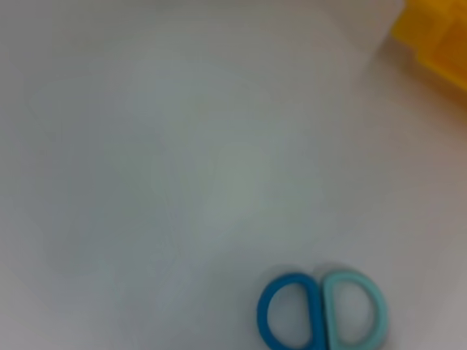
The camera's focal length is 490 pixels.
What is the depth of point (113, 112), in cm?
22.1
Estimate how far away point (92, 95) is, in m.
0.222
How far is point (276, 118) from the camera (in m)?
0.219
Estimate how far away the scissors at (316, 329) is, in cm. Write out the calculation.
Actual size ≈ 5.2 cm
Opposite edges: (259, 329), (387, 329)
Size in the image = 387 − 259 = 128 px
Depth = focal length × actual size / size in the image = 490 × 5.2 / 128 = 19.9 cm
